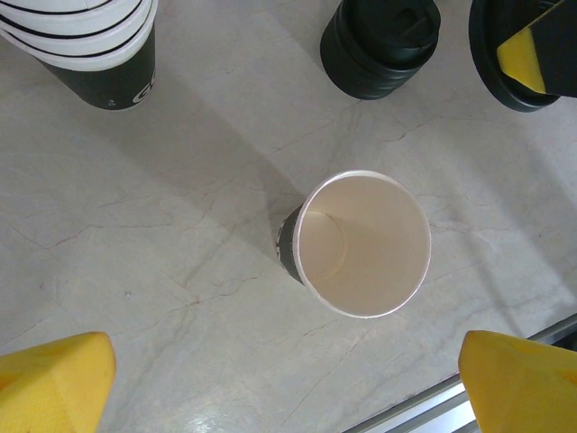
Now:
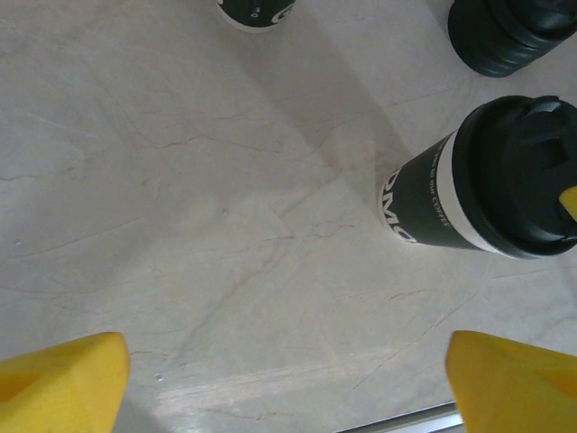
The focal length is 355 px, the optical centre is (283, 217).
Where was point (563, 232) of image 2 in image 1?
moved
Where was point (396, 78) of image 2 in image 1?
[276, 123]
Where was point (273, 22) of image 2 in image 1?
[135, 102]
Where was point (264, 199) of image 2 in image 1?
[164, 273]
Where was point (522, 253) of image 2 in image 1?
moved
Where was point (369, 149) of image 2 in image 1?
[259, 200]
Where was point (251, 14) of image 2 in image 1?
[109, 104]
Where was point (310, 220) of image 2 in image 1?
[213, 282]
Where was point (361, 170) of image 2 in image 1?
[255, 222]
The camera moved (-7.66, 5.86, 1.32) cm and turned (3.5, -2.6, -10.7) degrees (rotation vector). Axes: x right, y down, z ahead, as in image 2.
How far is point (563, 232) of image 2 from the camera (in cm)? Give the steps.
Same point in image 1: it moved, so can't triangulate
Depth by eye ≈ 17.0 cm
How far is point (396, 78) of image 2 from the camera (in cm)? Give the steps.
Same point in image 1: (276, 123)
Lens distortion: small
Without the rotation = (276, 123) rotated by (-3.5, 2.6, 10.7) degrees = (307, 147)
Shift in x = 307 - 396 = -89 px
Pixels from centre = 307 - 283 = 24 px
Depth = (focal length · move right - pixels from centre · move ahead) / shift = (355 · (-7.66) - 24 · 1.32) / (-89) = (-2719.3 - 31.68) / (-89) = -2750.98 / (-89) = 30.9 cm
